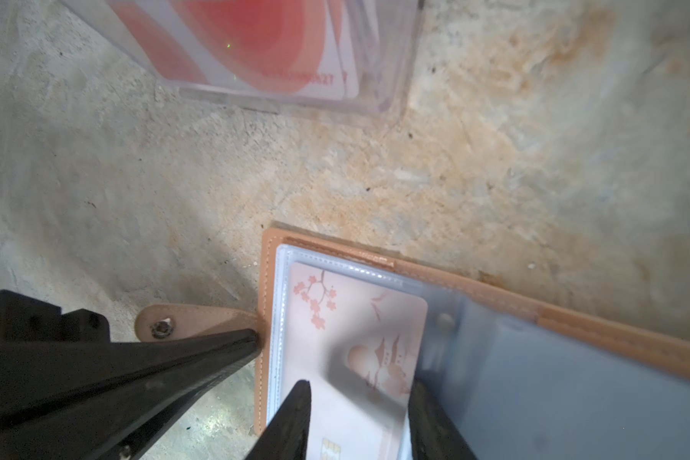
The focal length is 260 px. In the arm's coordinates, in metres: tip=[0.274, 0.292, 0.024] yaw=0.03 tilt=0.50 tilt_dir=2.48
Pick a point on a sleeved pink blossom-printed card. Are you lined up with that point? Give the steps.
Sleeved pink blossom-printed card: pixel (346, 314)
Where the gripper would land: (369, 373)
Error right in the image ≈ -0.010 m
Error up in the image ≈ 0.022 m
Image right, in the arm's axes = (cos(yaw), sin(yaw)) = (cos(0.03), sin(0.03)) = (1.000, 0.030)
Image up, in the arm's axes = (-sin(yaw), cos(yaw)) = (-0.030, 1.000)
Move = error right × image right + error up × image up = -0.010 × (1.000, 0.030) + 0.022 × (-0.030, 1.000) = (-0.011, 0.022) m
Target = tip + move = (0.274, 0.292) + (-0.011, 0.022) = (0.263, 0.314) m
Distance to move = √((-0.011)² + 0.022²) = 0.025 m
Lined up (within 0.02 m)? 0.025 ≥ 0.02, so no
